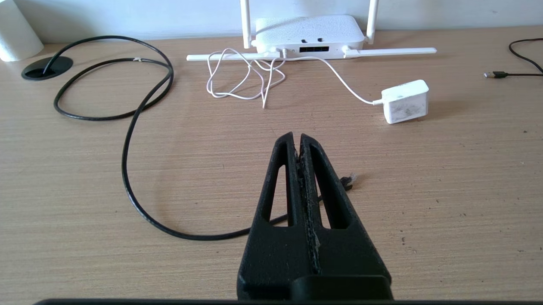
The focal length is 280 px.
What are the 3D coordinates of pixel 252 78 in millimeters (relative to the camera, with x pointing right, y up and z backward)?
(-32, 124, -472)

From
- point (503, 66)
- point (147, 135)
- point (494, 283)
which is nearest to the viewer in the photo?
point (494, 283)

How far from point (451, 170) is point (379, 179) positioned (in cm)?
9.0

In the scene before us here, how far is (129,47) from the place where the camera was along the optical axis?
1.836 ft

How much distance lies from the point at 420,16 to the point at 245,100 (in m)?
0.421

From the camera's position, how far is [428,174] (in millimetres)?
339

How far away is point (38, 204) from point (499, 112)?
0.614 m

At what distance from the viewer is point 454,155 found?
1.162ft

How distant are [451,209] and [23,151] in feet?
1.792

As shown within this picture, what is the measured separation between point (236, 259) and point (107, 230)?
0.482 feet

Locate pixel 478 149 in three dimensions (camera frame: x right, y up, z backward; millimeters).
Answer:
(265, 4, -360)

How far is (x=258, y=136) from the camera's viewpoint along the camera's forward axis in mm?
388

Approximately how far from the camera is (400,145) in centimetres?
36.9

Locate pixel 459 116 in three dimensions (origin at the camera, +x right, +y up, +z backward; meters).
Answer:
(0.266, 0.051, -0.397)

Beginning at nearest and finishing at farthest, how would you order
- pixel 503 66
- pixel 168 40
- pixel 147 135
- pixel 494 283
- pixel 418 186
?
pixel 494 283 < pixel 418 186 < pixel 147 135 < pixel 503 66 < pixel 168 40

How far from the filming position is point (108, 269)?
27.8 cm

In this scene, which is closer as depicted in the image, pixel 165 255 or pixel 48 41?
pixel 165 255

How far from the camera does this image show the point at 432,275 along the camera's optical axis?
264 mm

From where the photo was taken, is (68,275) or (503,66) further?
(503,66)

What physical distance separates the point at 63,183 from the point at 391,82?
0.483 metres

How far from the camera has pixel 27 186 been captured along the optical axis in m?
0.348

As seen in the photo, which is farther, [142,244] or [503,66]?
[503,66]

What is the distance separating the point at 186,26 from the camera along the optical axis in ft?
1.992
